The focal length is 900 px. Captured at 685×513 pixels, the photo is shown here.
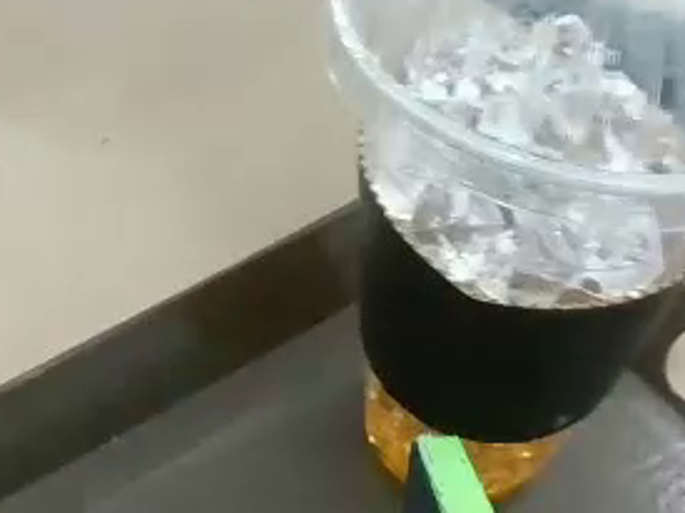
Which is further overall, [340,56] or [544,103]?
[340,56]

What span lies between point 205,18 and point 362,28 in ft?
0.94

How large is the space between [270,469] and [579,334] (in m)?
0.12

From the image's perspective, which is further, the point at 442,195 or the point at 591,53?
the point at 442,195

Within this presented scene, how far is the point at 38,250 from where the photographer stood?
31.4cm

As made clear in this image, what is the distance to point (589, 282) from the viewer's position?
15.5 cm

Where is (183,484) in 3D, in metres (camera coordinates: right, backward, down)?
(-0.045, -0.253, 0.066)

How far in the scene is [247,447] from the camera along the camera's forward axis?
0.26 meters

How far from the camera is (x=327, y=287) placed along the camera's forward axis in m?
0.29

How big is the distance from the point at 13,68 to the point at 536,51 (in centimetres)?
31.7

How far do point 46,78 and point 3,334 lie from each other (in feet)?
0.47

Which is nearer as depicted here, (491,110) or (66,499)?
(491,110)

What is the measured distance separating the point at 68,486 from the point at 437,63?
176mm

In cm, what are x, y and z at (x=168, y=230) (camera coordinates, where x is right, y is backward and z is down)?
(-6.3, -32.4, -0.9)

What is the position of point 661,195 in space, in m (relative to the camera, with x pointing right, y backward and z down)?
(0.048, -0.129, -0.008)

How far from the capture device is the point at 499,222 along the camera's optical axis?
0.15m

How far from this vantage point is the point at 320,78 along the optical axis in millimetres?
385

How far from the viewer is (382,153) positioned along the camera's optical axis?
166 mm

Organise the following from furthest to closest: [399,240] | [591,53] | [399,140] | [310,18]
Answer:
[310,18] > [399,240] > [399,140] > [591,53]

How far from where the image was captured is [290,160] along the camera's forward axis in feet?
1.15

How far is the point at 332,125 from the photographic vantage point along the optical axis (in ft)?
1.20

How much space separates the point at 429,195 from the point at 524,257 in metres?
0.02

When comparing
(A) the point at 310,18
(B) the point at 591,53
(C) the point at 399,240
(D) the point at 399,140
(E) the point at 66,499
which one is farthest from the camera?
(A) the point at 310,18
